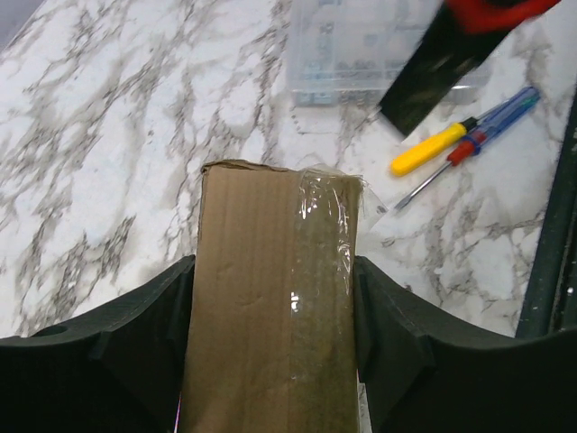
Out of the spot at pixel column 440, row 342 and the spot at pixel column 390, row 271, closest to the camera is the spot at pixel column 440, row 342.
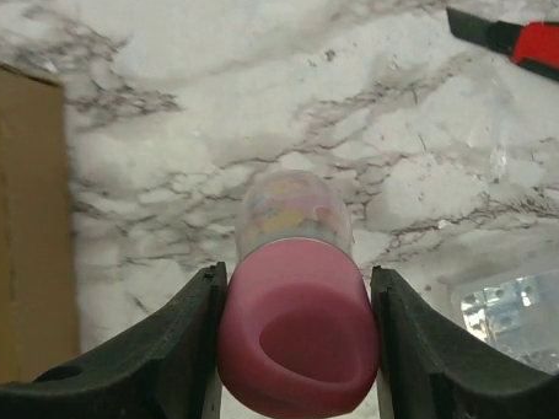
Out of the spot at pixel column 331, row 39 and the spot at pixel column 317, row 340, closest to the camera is the spot at pixel column 317, row 340.
